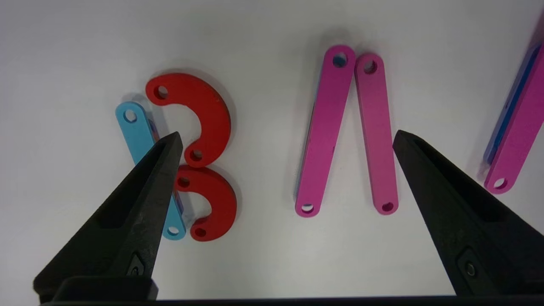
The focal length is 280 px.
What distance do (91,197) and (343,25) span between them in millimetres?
236

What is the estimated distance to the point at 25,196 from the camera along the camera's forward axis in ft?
0.75

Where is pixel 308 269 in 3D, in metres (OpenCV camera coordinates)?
(0.037, 0.112, 0.257)

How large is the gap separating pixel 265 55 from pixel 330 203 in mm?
127

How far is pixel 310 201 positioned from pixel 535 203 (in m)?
0.19

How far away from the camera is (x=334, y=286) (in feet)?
0.87

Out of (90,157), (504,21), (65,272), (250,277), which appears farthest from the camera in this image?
(250,277)

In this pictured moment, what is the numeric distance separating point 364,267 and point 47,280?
0.25 m

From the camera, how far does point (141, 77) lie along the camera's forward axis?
0.19m

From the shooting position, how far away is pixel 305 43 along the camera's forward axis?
17.7cm

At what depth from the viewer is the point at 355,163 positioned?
211 millimetres

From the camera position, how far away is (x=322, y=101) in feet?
0.59

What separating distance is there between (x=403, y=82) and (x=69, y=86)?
23.3 centimetres

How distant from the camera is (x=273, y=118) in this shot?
0.20m

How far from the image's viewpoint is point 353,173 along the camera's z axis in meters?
0.21

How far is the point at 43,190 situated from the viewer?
226mm

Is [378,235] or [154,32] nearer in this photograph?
[154,32]

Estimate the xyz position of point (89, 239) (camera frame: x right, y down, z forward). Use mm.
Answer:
(-47, 23, 70)

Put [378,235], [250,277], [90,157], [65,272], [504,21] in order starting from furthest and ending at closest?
1. [250,277]
2. [378,235]
3. [90,157]
4. [504,21]
5. [65,272]

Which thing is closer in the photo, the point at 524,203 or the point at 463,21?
the point at 463,21

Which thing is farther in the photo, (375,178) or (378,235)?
(378,235)

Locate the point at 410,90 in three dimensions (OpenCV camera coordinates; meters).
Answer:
(0.097, -0.041, 0.188)

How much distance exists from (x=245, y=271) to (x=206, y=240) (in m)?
0.05
